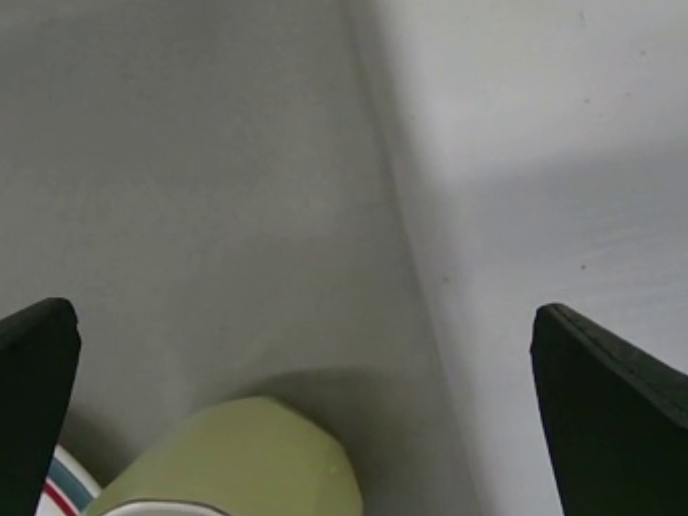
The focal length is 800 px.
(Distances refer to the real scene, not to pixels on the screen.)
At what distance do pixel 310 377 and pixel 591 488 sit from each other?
0.19m

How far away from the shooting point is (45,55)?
0.28 metres

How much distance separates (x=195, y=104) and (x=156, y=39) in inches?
1.04

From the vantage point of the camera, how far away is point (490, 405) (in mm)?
297

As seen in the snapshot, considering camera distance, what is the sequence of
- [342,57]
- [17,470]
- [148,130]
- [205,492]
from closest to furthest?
1. [17,470]
2. [205,492]
3. [342,57]
4. [148,130]

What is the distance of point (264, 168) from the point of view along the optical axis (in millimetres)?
283

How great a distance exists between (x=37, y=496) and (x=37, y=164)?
189mm

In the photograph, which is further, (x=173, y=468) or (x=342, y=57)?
(x=342, y=57)

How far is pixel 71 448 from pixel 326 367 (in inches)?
4.25

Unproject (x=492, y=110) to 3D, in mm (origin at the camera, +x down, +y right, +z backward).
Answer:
(-53, 53, -283)

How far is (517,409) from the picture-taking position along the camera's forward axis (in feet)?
0.97

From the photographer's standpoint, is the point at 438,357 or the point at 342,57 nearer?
the point at 342,57

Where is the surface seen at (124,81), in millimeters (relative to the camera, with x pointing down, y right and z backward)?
(-64, -80, -284)

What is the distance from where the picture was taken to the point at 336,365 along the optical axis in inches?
11.51

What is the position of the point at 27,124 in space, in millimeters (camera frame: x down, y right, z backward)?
(-50, -119, -292)

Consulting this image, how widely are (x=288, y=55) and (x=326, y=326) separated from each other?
9.7 centimetres

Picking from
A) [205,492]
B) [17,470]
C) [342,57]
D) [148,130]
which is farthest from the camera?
[148,130]

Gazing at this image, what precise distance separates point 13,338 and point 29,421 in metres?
0.01

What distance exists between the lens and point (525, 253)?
0.29m

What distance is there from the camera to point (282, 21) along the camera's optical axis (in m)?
0.27

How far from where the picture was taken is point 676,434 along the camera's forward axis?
86 mm

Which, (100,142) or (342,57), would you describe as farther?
(100,142)

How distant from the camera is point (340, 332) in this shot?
11.43 inches
